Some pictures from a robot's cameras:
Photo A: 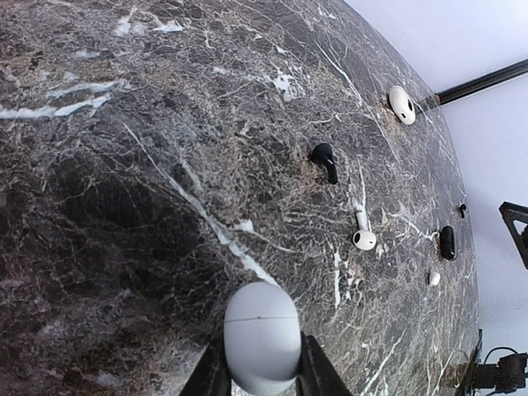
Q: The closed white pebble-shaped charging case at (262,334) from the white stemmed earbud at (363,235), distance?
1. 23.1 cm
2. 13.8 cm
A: 2. 13.8 cm
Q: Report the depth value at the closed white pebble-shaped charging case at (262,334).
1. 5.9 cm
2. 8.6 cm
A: 2. 8.6 cm
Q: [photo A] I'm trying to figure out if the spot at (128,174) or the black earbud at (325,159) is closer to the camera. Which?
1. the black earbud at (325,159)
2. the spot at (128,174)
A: 2. the spot at (128,174)
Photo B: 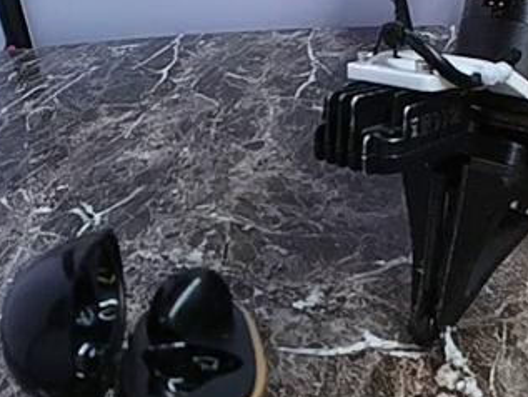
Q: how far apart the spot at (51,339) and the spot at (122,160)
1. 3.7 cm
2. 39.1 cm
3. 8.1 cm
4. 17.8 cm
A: 2. 39.1 cm
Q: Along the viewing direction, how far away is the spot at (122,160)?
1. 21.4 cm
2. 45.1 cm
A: 2. 45.1 cm
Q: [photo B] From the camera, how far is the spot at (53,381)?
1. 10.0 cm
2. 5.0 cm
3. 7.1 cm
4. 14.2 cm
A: 3. 7.1 cm
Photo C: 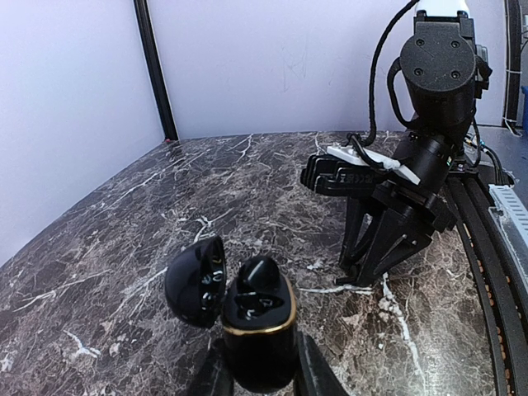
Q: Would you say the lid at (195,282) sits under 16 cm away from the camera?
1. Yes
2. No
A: 1. Yes
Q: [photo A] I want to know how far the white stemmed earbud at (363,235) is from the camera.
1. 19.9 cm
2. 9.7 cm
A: 1. 19.9 cm
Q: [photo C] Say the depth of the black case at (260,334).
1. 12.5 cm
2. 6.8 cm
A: 2. 6.8 cm
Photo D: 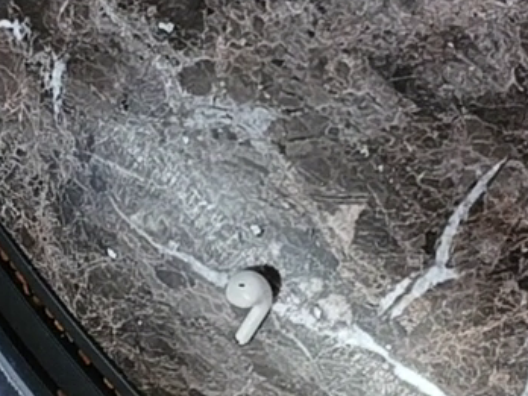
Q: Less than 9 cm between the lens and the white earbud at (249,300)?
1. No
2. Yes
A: 1. No
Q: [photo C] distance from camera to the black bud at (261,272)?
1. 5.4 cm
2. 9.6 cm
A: 2. 9.6 cm
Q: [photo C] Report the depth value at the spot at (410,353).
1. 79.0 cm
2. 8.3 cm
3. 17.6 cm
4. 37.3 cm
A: 3. 17.6 cm
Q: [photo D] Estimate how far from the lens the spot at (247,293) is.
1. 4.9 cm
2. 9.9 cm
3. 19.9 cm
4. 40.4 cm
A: 3. 19.9 cm
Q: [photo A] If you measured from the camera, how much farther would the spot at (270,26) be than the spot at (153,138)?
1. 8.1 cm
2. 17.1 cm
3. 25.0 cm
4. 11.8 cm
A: 1. 8.1 cm
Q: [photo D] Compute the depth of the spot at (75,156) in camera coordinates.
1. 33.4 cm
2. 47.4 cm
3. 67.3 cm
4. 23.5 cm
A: 4. 23.5 cm
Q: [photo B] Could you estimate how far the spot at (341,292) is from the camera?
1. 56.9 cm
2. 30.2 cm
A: 2. 30.2 cm
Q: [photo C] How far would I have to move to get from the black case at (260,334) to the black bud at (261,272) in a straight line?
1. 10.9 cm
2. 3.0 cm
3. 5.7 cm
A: 2. 3.0 cm
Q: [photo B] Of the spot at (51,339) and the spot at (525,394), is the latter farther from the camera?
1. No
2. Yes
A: 2. Yes
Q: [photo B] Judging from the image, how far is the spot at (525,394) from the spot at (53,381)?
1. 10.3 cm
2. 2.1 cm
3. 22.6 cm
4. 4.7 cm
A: 3. 22.6 cm
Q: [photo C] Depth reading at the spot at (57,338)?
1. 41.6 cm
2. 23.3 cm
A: 2. 23.3 cm
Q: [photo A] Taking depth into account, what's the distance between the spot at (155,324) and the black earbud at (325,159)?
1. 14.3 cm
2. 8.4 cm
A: 1. 14.3 cm
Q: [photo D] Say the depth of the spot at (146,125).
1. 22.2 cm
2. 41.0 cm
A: 1. 22.2 cm
